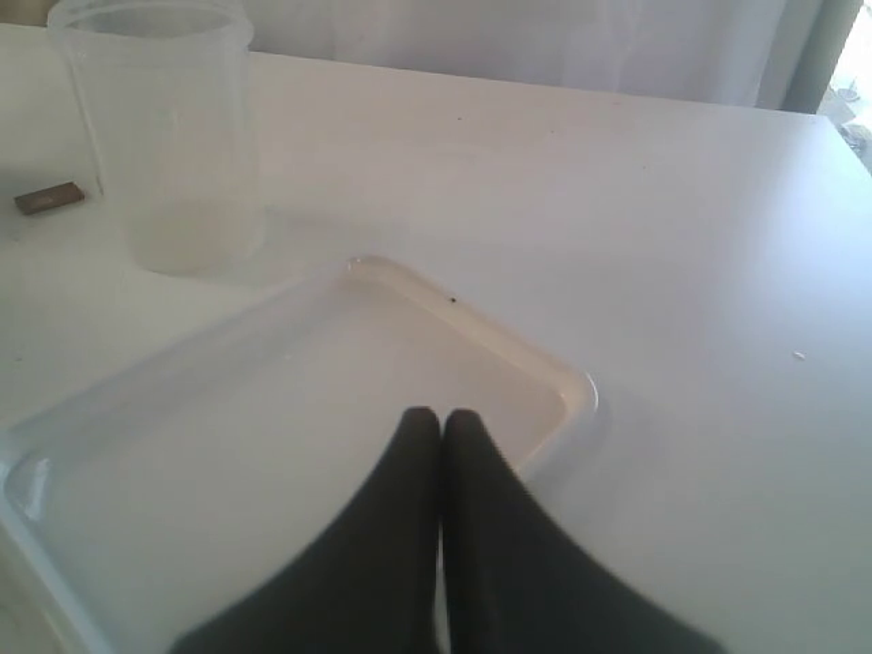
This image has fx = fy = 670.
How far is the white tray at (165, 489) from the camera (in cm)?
27.9
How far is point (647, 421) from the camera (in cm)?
31.0
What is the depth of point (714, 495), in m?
0.279
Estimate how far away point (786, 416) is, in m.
0.319
